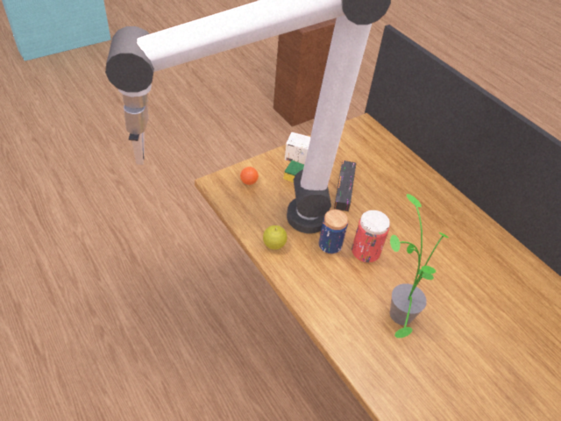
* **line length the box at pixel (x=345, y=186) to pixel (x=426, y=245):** 0.30 m
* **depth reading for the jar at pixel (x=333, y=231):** 1.41 m
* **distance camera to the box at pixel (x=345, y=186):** 1.63 m
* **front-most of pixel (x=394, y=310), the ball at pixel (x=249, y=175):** Pixel (x=394, y=310)
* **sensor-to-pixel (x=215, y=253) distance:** 2.30 m
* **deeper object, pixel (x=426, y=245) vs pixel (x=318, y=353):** Pixel (x=318, y=353)
